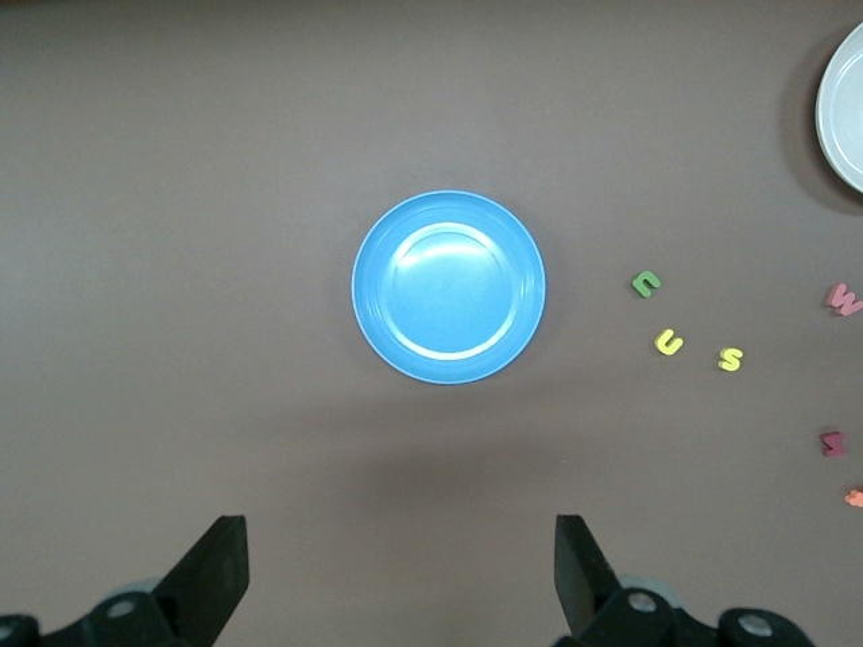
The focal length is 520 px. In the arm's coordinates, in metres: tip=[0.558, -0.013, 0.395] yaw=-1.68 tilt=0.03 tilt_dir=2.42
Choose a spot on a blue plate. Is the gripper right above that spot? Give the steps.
Blue plate: pixel (448, 286)
Spot straight below the gripper: (433, 345)
Gap right in the image ≈ 0.016 m
Gap up in the image ≈ 0.061 m
Image right, in the arm's axes = (cos(yaw), sin(yaw)) = (cos(-1.68), sin(-1.68)) = (-0.109, -0.994)
Image up, in the arm's axes = (-sin(yaw), cos(yaw)) = (0.994, -0.109)
Move = gap right × image right + gap up × image up = 0.016 × (-0.109, -0.994) + 0.061 × (0.994, -0.109) = (0.059, -0.023) m
Goal = tip + move = (0.558, -0.013) + (0.059, -0.023) = (0.617, -0.036) m
Distance to move = √(0.059² + (-0.023)²) = 0.063 m
Lined up (within 0.02 m)? 0.063 ≥ 0.02, so no
